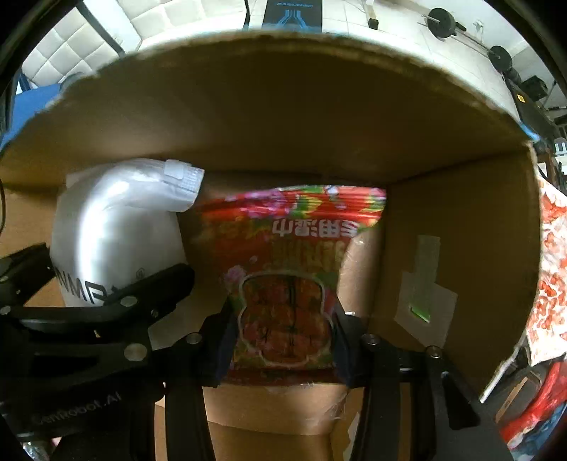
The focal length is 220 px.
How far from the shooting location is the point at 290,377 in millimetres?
90

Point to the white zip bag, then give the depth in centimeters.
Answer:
(113, 231), 9.6 centimeters

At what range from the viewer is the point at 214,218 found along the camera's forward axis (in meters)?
0.10

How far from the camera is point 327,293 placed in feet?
0.32

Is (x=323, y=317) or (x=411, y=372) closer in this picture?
(x=411, y=372)

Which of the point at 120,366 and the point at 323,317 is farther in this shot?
the point at 323,317

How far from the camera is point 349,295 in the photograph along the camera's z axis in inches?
5.84

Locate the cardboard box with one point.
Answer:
(319,117)

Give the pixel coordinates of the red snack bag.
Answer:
(287, 269)

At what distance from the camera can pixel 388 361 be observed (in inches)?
2.44

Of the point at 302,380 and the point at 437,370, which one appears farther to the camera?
the point at 302,380

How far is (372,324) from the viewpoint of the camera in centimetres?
14.7

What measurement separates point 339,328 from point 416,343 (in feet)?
0.21

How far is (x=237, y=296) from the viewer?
0.10 meters

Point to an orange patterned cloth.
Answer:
(549,266)

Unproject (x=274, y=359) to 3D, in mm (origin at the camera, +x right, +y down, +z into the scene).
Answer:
(-3, 56, 92)

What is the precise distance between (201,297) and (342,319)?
0.10m

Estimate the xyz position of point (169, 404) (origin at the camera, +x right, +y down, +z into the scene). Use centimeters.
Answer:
(-3.2, 4.7, 4.3)

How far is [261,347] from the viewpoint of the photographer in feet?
0.31

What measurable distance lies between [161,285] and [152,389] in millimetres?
54
